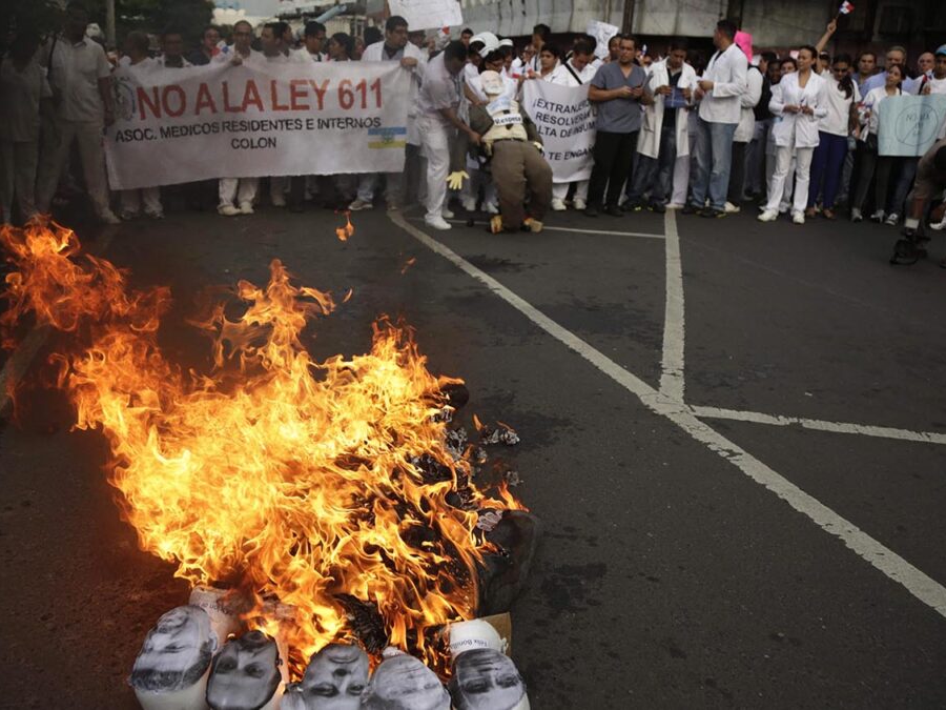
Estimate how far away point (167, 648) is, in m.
2.668
